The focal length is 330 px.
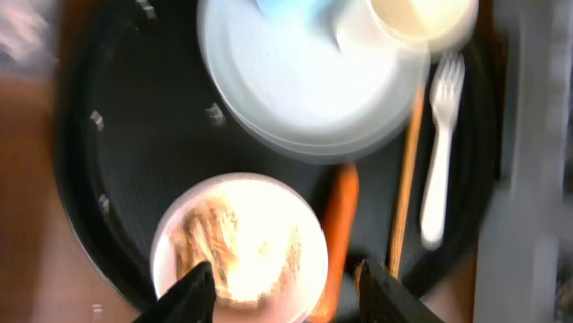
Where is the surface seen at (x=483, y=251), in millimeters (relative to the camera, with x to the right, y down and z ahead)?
(188, 86, 311)

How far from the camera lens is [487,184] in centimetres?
30.0

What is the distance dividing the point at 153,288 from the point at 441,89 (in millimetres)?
296

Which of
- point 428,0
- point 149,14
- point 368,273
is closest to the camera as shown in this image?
point 368,273

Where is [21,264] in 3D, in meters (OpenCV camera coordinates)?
(-0.200, 0.078, 0.248)

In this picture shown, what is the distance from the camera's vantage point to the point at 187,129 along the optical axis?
26.4 cm

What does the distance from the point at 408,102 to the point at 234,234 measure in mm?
189

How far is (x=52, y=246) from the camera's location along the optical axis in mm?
251

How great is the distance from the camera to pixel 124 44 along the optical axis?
253 mm

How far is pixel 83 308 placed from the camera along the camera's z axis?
0.842 ft

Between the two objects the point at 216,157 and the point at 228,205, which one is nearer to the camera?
the point at 228,205

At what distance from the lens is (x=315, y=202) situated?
11.23 inches

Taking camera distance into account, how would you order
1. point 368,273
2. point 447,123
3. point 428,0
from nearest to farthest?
point 368,273 < point 428,0 < point 447,123

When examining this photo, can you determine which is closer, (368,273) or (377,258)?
(368,273)

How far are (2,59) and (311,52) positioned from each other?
0.23 meters

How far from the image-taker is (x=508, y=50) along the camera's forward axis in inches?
11.56

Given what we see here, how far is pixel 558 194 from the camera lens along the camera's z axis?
250mm

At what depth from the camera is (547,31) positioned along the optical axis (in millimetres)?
261

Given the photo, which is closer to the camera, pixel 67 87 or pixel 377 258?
pixel 67 87

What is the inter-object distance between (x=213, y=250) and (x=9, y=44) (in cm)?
20.3

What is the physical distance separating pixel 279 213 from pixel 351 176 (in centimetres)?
7.5

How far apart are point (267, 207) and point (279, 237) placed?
28 millimetres

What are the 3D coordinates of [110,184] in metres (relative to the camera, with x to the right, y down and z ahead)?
(-0.136, 0.018, 0.255)
